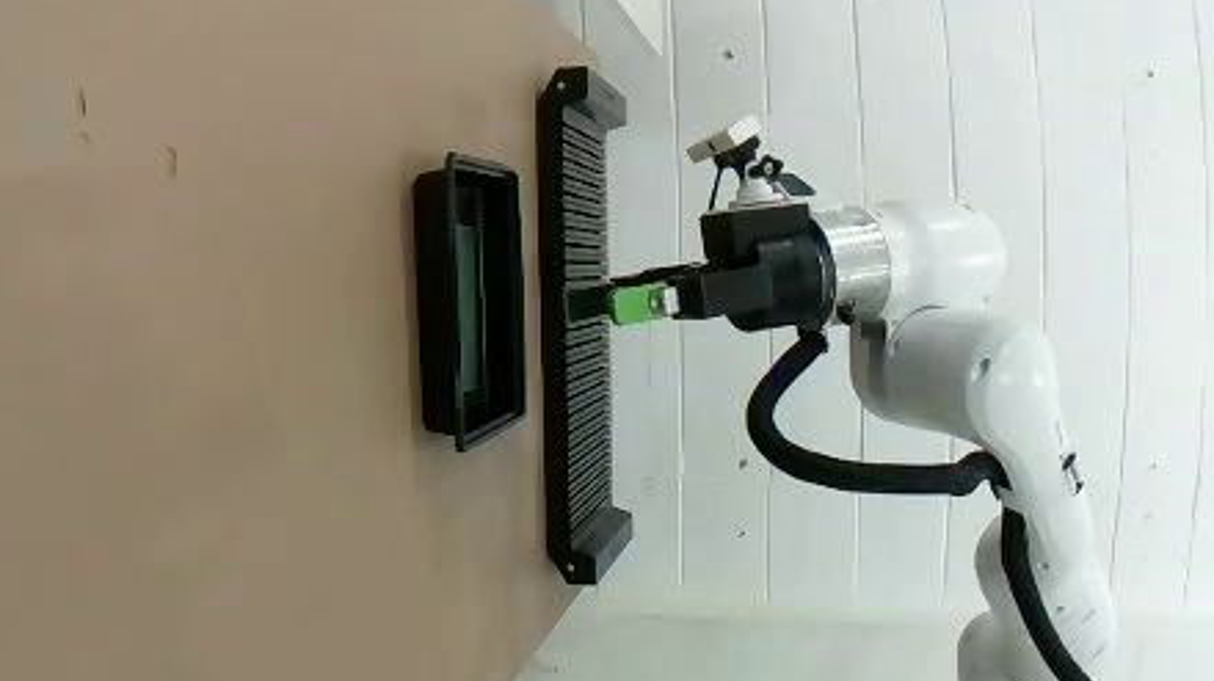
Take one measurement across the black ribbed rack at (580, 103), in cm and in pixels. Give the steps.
Actual span ≈ 47.2 cm
Edge pixels: (580, 67), (587, 582)
Span in the image = sqrt((587 - 580)^2 + (582 - 67)^2) = 515 px
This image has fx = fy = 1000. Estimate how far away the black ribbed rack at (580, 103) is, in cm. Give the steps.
Depth = focal length * actual span / span in the image = 1000 * 47.2 / 515 = 91.7 cm
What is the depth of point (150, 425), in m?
0.369
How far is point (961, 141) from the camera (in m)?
1.845
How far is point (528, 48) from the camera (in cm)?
80.2
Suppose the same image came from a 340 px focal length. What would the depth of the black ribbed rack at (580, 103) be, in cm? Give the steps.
Depth = focal length * actual span / span in the image = 340 * 47.2 / 515 = 31.2 cm
